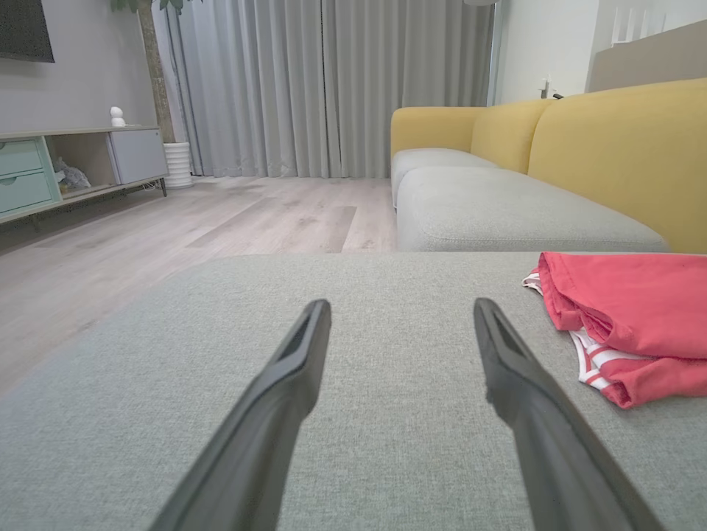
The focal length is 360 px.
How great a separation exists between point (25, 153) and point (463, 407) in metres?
2.313

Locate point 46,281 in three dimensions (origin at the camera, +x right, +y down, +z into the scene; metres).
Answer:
(-1.122, 0.060, 1.421)

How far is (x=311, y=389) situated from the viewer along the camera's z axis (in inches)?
3.28

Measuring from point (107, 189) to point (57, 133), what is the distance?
0.387 m

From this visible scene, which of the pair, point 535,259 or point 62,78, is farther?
point 62,78

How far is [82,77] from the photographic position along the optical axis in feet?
8.374

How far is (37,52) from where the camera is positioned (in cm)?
213.5

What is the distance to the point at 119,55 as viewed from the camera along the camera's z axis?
9.429 feet

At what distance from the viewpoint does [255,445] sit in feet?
0.206

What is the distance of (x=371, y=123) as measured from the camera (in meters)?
3.604

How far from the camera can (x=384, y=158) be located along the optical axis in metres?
3.702

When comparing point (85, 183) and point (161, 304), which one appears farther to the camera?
point (85, 183)

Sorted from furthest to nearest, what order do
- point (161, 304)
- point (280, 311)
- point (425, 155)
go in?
point (425, 155) → point (161, 304) → point (280, 311)

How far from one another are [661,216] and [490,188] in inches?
16.98

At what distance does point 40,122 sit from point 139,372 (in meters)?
2.722

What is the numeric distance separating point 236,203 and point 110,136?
0.789 m

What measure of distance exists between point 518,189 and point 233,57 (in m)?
3.449

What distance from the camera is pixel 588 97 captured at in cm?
116.7

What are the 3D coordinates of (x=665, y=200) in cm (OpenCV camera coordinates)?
(72.3, -15.3, 74.3)

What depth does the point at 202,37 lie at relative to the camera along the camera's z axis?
350.4cm

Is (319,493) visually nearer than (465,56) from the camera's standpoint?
Yes

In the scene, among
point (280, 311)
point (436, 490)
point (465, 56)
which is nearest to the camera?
point (436, 490)

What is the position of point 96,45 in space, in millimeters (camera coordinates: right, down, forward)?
(-1752, -1504, 2651)
